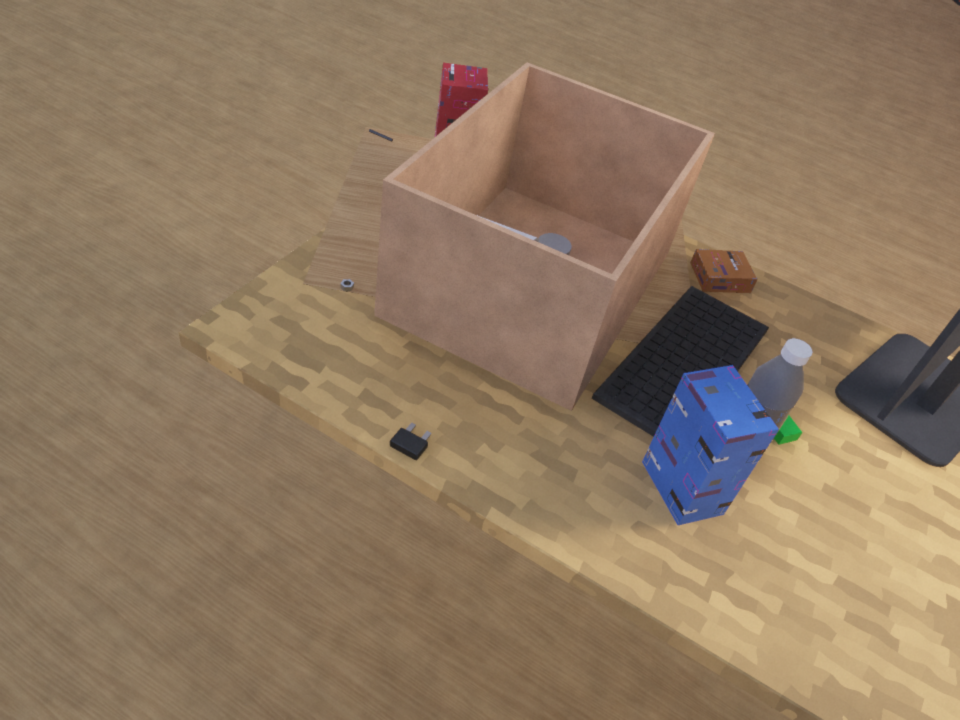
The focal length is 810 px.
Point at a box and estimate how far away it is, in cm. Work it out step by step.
Location: (723, 271)
Opposite edges: (693, 270), (753, 272)
Span in pixels = sqrt((753 - 693)^2 + (272 - 270)^2) = 60 px
Actual span: about 9.1 cm
Distance from the camera = focal length * actual span / span in pixels = 810 * 9.1 / 60 = 122.8 cm
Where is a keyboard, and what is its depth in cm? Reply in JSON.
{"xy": [676, 352], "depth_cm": 111.9}
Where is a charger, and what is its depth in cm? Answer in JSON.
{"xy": [410, 442], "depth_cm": 95.0}
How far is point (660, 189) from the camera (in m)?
1.231
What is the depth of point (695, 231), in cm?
255.2
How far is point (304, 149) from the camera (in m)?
2.560
